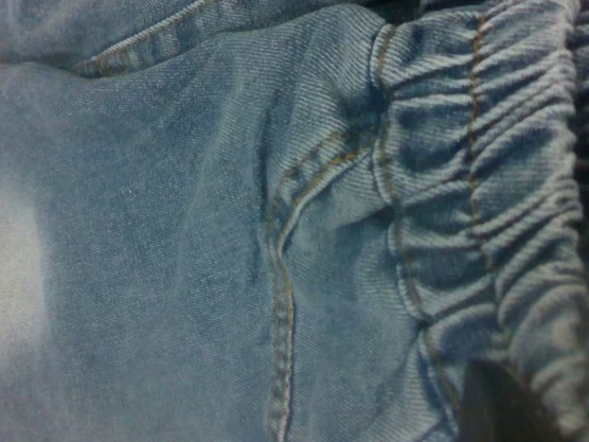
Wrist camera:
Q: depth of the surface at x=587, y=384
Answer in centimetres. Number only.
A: 11.5
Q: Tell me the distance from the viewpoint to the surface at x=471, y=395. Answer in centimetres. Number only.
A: 11.6
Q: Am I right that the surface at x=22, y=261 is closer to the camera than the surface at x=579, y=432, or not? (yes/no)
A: no
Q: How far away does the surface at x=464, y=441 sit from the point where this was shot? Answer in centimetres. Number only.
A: 12.1
